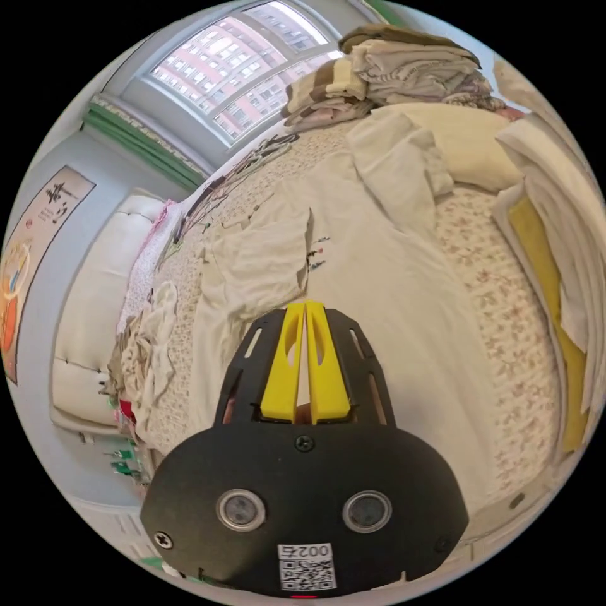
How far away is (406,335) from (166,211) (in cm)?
203.1

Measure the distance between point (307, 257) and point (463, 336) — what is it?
8.95 inches

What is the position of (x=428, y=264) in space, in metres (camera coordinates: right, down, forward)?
(0.135, -0.047, 0.164)

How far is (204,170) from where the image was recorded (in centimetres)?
152.0

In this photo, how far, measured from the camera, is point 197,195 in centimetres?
105.5

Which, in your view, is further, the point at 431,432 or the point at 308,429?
the point at 431,432

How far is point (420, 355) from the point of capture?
0.478 ft

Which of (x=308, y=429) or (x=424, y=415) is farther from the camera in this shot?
(x=424, y=415)

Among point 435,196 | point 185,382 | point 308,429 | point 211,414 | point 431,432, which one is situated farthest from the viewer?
point 185,382

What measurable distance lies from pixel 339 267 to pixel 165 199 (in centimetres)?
219.6

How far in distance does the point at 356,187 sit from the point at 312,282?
0.628 feet

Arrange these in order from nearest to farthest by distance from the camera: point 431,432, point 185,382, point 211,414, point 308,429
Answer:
1. point 308,429
2. point 431,432
3. point 211,414
4. point 185,382

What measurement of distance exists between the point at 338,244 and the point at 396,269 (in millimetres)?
93

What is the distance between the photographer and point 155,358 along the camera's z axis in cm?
41.1

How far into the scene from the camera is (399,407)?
0.140m

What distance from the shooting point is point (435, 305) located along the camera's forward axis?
5.90 inches

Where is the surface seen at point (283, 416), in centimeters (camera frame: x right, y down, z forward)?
(-0.8, 4.0, 5.8)

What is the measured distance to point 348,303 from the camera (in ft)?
0.665

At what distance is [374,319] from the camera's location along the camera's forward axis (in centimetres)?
18.1

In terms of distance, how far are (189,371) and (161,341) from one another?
199 mm

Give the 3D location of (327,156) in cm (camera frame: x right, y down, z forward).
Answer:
(5.5, -38.7, 35.7)

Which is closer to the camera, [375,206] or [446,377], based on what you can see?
[446,377]

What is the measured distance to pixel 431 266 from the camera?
6.37 inches
